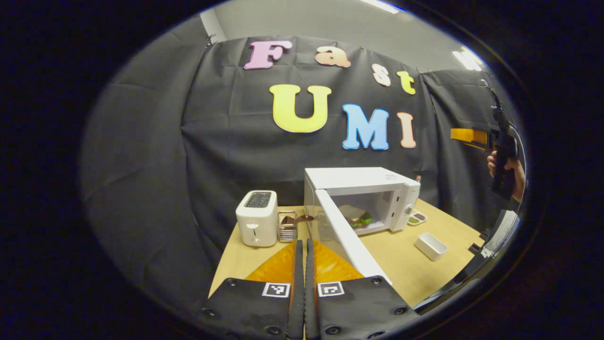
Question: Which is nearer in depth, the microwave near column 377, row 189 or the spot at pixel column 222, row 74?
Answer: the microwave near column 377, row 189

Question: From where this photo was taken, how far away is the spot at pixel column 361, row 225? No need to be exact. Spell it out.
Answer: fifty-seven centimetres

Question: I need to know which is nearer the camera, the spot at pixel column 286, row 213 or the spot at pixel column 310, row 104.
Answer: the spot at pixel column 286, row 213

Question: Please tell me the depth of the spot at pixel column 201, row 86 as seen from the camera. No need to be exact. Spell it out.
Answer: fifty-seven centimetres

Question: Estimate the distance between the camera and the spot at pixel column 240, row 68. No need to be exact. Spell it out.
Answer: sixty-one centimetres

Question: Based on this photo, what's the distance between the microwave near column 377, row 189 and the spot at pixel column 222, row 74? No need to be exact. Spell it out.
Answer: one hundred two centimetres

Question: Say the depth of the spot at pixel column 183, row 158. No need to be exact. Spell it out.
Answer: sixty-two centimetres

